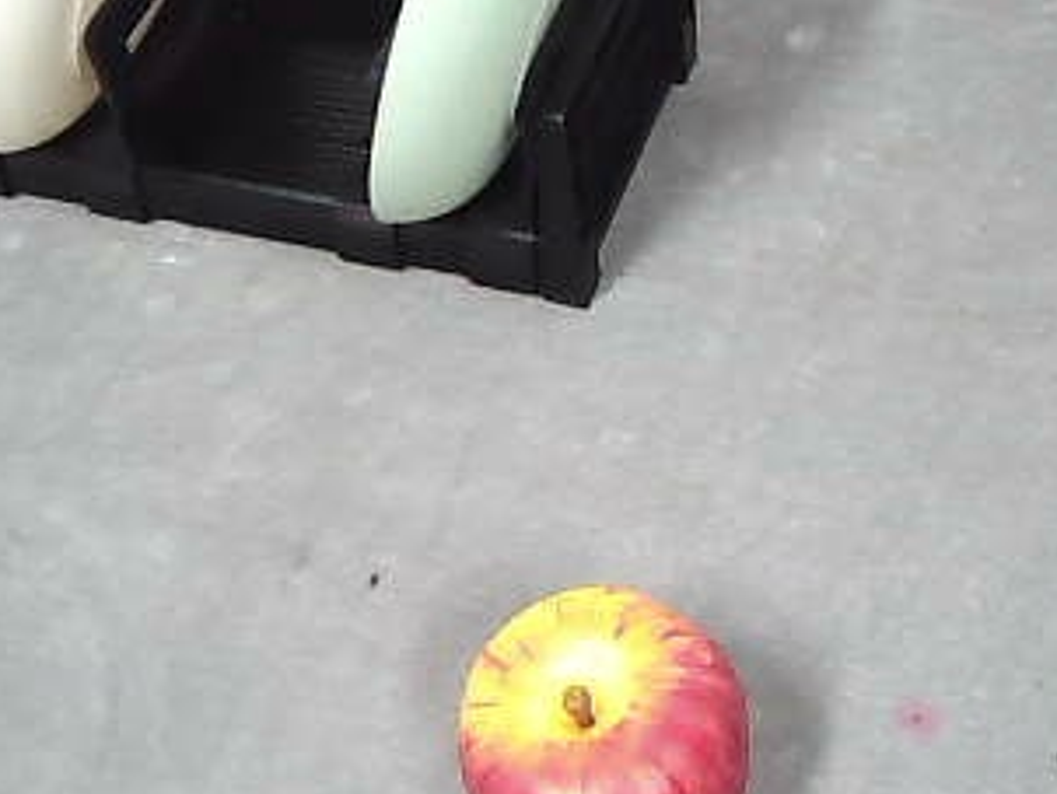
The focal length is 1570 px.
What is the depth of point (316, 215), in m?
0.52
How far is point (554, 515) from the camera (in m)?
0.47
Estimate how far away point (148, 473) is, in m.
0.50
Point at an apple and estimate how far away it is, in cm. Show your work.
Pixel: (603, 718)
Edge pixels: (460, 741), (747, 741)
Apparent size = 747 - 460 = 287 px
Real size ~ 6.7 cm
Depth = focal length * real size / apparent size = 1570 * 6.7 / 287 = 36.7 cm
